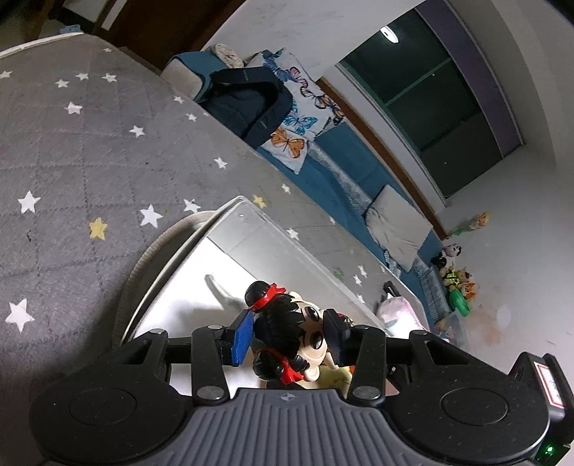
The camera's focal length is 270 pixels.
Prompt: Find the depth of the blue sofa at <340, 172>. Report lengths in meters. Roughly is fine. Number only.
Response: 1.82

Prompt: Measure point <384, 306> to point <100, 84>, straight line. Report lengths in meters. Roughly is fine. Number only.
Response: 0.63

Prompt: Point <398, 178> — depth, in meters? Roughly is fine. Number only.
Response: 2.15

Prompt: In this picture, how far from the camera is the grey star-patterned mat at <89, 161>, in meters? Roughly is fine. Number only.
Response: 0.21

Prompt: Point <320, 106> closer than 3 meters to the lens?
Response: Yes.

Prompt: How much distance separates the camera from point <356, 338>, in meters? Roughly is fine. Number only.
Response: 0.11

Prompt: Estimate how far from the lens point <384, 306> is. Report lengths in meters. Roughly is fine. Number only.
Response: 0.48

Prompt: What's the z-distance of point <229, 100> from the camera, in meters? Roughly is fine. Number only.
Response: 1.02

